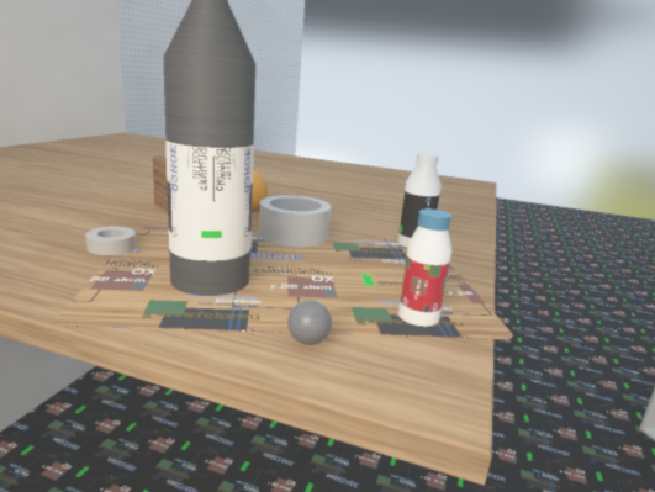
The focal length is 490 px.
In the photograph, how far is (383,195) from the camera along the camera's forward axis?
102.5 cm

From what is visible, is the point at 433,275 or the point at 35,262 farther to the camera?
the point at 35,262

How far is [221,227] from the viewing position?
487 mm

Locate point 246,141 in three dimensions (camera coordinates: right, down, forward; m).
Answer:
(-0.081, -0.104, 0.479)

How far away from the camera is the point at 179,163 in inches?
18.37

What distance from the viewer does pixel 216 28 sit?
43.8 centimetres

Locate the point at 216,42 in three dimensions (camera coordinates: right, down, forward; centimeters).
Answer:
(-10.0, -18.3, 43.6)

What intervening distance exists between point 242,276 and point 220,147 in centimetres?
14.4

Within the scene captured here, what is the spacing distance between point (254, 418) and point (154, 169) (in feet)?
3.112

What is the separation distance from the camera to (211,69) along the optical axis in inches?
17.12

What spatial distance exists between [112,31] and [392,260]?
1.293 meters

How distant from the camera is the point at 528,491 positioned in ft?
4.274

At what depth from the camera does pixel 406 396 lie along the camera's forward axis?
1.233 feet

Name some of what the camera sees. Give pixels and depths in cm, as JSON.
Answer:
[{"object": "bottle", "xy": [420, 195], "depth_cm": 68.4}]

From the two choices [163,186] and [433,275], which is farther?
[163,186]

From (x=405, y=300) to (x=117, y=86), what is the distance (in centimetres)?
139.7

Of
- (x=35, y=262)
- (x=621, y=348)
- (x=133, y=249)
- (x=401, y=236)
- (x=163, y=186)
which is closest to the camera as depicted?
(x=35, y=262)

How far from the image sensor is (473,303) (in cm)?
54.6
